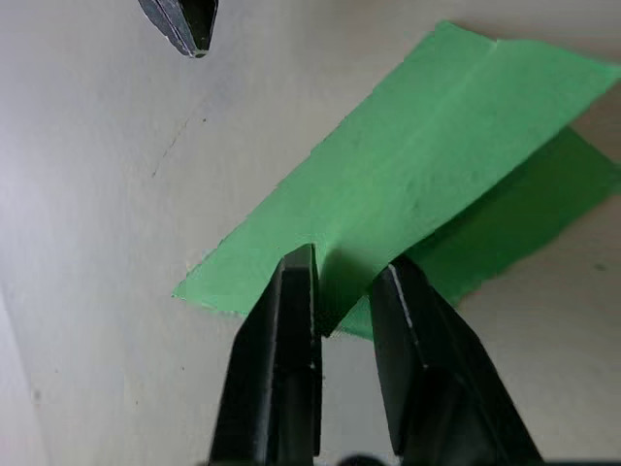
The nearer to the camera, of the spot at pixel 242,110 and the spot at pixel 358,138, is the spot at pixel 358,138.
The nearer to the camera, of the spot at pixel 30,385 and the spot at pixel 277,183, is the spot at pixel 277,183.
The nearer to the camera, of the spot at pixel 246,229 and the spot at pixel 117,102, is the spot at pixel 246,229.
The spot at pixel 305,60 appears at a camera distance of 0.14m.
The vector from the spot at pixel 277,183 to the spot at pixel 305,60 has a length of 0.05m.
